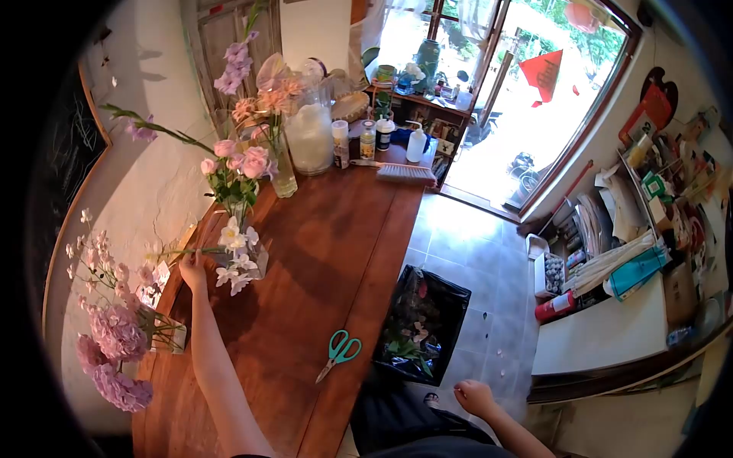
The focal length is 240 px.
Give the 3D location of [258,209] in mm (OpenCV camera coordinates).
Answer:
(-564, -139, 909)

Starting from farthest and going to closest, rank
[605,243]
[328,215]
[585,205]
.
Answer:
[585,205] → [605,243] → [328,215]

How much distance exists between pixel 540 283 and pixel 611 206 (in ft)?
2.630

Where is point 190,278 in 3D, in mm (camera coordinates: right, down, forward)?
(-479, 92, 416)

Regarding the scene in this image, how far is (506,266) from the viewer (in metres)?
1.710

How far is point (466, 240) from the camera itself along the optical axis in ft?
5.875

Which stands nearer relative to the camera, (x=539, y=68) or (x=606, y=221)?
(x=539, y=68)

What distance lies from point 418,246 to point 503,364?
1.069m

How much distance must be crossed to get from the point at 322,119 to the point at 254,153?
448mm

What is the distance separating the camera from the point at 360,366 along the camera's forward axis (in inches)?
24.82

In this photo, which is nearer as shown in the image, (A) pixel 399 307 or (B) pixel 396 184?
(B) pixel 396 184

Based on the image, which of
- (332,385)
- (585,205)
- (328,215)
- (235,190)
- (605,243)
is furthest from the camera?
(585,205)

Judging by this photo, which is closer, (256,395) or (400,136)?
(256,395)

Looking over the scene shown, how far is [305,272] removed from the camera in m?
0.756

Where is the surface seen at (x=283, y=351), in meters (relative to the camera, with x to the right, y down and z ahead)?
(-0.322, 0.342, 0.620)

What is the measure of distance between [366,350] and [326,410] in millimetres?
232

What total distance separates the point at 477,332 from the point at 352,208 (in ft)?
3.827

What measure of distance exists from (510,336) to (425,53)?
193.8cm

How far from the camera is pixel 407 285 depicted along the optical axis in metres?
1.101

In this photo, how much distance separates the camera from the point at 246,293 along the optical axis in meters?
0.734

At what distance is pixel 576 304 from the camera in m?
1.105

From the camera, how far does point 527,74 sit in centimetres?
95.2

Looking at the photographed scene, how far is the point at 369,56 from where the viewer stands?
122.2 cm
